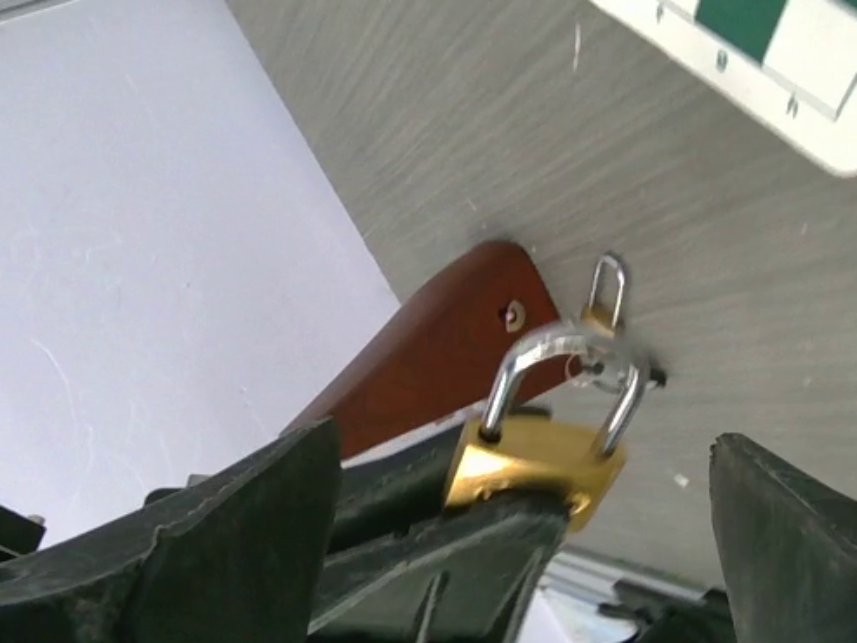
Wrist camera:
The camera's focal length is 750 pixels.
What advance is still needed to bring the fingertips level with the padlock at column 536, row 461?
0.5 cm

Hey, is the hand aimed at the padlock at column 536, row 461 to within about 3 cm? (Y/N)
Y

